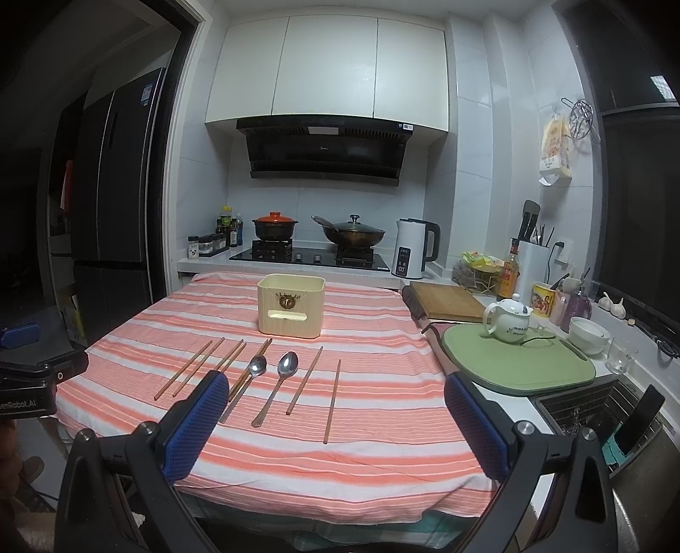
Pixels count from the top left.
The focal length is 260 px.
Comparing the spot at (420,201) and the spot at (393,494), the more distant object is the spot at (420,201).
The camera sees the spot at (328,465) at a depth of 11.5 inches.
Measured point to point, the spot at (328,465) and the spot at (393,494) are 3.7 inches apart.
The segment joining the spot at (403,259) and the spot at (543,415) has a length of 32.7 inches.
